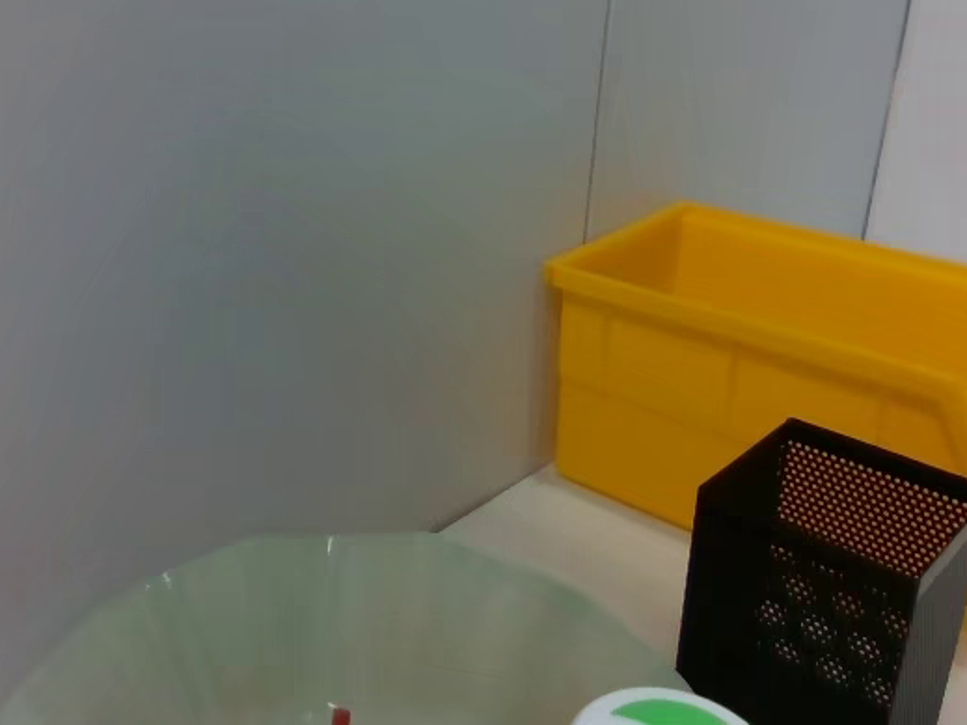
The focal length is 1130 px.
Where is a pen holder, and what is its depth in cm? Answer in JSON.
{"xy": [822, 578], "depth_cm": 35.0}
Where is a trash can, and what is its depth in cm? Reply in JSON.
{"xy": [757, 371], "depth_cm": 48.5}
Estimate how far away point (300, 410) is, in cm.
44.3
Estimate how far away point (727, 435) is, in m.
0.505
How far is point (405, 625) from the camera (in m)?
0.427
